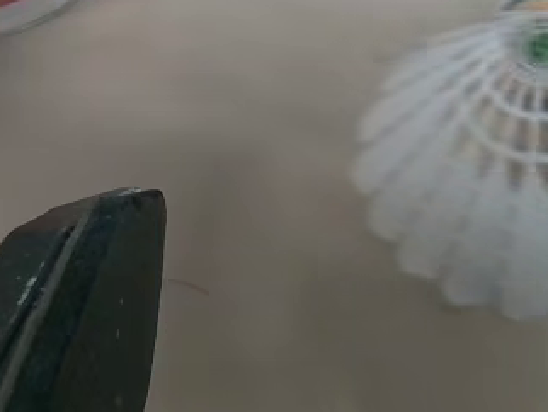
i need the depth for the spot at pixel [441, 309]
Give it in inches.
about 5.3 in
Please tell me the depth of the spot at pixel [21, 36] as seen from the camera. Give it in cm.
about 23.4 cm
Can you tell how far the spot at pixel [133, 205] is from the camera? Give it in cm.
about 8.8 cm
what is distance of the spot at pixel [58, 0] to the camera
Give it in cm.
about 23.9 cm
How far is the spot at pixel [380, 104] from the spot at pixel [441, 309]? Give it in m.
about 0.060 m
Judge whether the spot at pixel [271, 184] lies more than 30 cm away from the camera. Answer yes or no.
no
